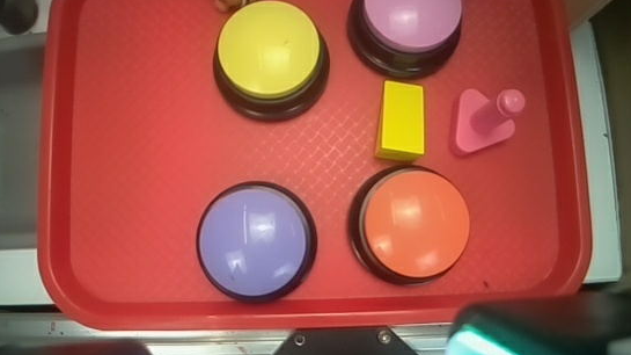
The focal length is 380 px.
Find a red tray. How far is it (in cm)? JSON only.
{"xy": [142, 139], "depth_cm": 28.7}
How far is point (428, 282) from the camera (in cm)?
28.2
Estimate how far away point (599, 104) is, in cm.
30.1
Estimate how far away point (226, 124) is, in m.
0.29
